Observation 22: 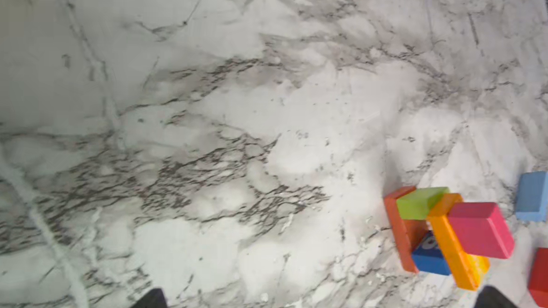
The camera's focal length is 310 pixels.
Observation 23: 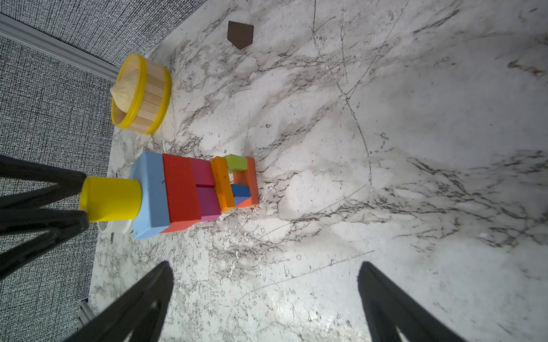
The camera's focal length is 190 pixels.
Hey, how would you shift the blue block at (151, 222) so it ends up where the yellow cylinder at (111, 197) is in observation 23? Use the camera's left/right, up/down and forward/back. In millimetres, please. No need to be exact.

left 26 / up 17 / back 3

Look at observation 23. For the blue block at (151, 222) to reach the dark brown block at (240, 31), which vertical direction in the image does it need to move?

up

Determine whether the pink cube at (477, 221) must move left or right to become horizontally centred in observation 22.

left

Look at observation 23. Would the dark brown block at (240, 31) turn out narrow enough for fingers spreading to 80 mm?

yep

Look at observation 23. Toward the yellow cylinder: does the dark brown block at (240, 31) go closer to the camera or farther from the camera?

closer

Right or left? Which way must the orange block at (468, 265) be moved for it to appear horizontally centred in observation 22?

left

